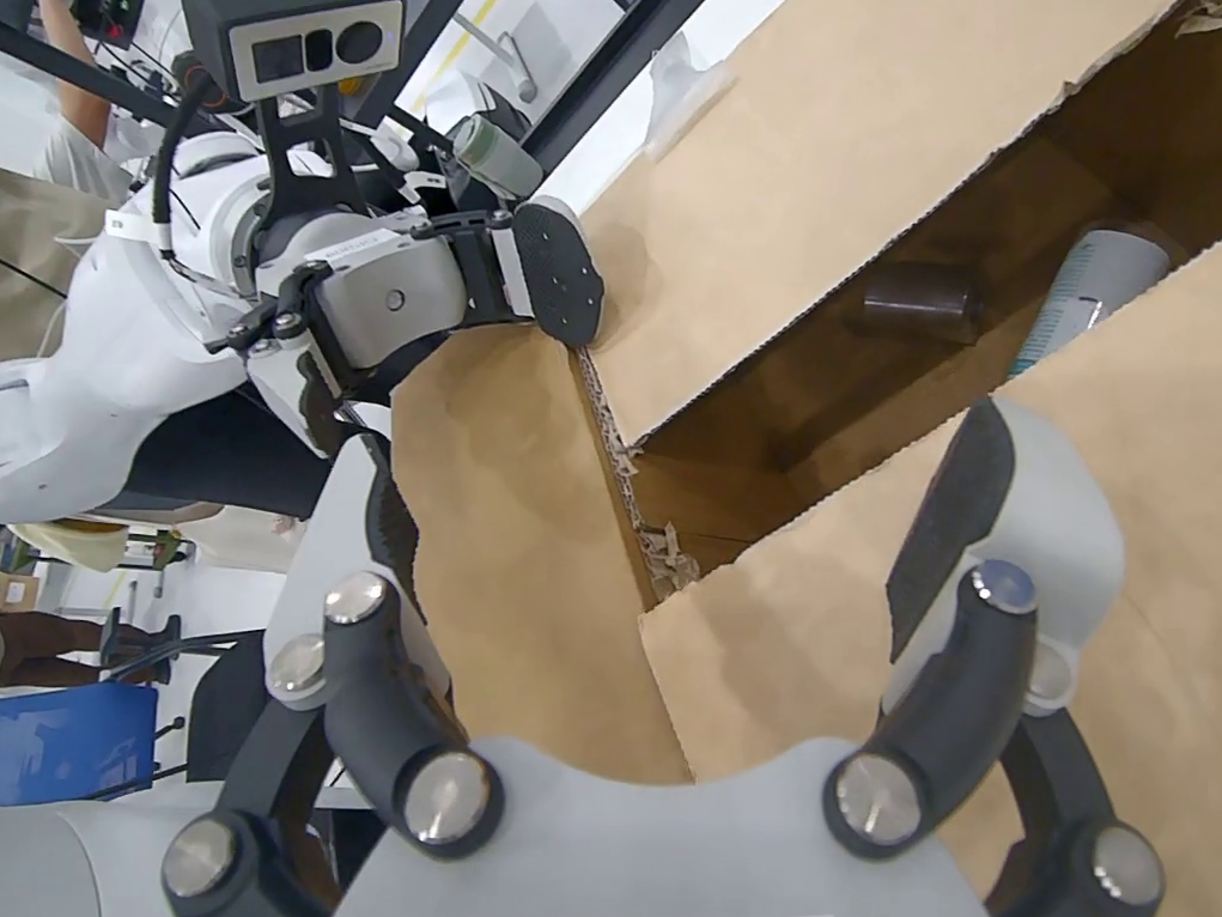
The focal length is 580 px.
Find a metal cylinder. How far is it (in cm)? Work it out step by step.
Position in the image: (923, 301)
Edge pixels: (862, 293), (980, 308)
Span in the image = √((980 − 862)² + (308 − 293)²) = 119 px
Real span ≈ 5.8 cm
Depth = focal length × real span / span in the image = 580 × 5.8 / 119 = 28.3 cm
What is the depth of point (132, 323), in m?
0.32
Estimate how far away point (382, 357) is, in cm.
23.7
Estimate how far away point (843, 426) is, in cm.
33.0
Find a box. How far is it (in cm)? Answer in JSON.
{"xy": [1013, 64], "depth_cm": 15.8}
